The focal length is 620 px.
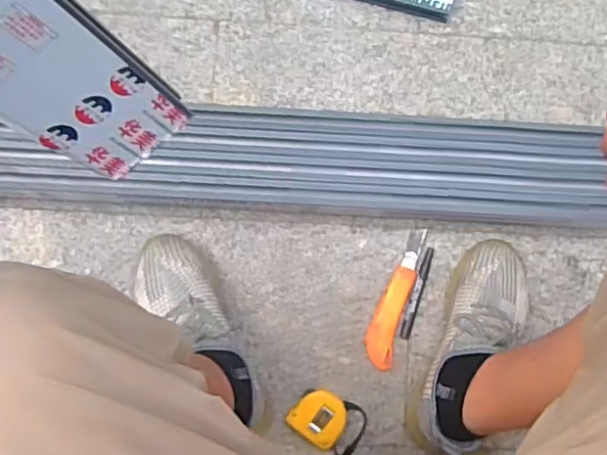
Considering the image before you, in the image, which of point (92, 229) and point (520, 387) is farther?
point (92, 229)

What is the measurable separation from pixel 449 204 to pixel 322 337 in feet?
0.848

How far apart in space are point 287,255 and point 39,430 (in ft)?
1.841

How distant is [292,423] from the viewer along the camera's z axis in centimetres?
79.9

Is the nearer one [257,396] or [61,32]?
[61,32]

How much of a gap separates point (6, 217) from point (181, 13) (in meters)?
0.384

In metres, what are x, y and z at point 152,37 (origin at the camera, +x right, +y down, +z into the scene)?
(-0.218, -0.278, 0.928)

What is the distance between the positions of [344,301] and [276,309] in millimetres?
93

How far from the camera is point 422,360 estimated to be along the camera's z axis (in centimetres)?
82.9

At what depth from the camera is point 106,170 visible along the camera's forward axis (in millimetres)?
473

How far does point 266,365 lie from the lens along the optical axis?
840 mm

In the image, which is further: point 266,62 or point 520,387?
point 266,62

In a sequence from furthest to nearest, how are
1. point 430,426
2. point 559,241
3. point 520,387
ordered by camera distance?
point 559,241
point 430,426
point 520,387

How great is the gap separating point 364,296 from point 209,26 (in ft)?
1.519

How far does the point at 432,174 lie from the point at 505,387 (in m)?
0.333

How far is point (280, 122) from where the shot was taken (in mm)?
873

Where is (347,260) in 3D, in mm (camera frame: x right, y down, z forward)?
(63, 47, 860)

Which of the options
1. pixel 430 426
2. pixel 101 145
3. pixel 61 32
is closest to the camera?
pixel 61 32

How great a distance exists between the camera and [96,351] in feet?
1.125

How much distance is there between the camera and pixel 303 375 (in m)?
0.839

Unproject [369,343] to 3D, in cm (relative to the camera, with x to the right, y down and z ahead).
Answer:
(9.1, 15.7, 82.7)

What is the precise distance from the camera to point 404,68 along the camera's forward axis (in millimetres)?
904

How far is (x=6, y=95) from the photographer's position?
386mm
